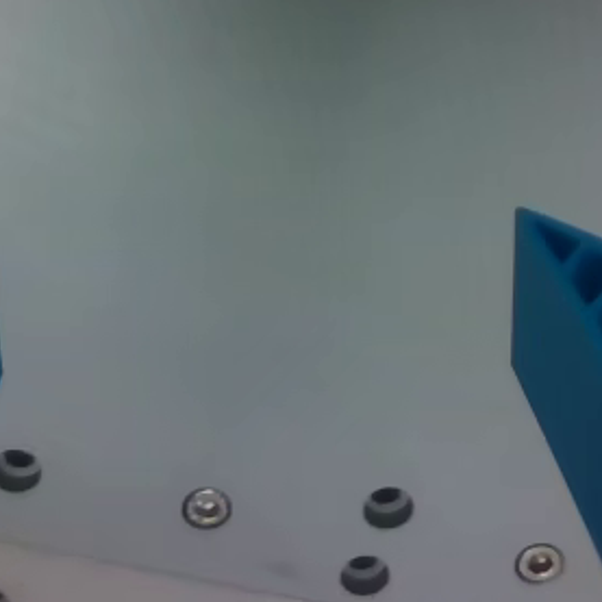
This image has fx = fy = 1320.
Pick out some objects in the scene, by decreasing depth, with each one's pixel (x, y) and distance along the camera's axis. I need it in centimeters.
1. metal screw: [535, 563], 48.9 cm
2. metal screw: [207, 507], 47.6 cm

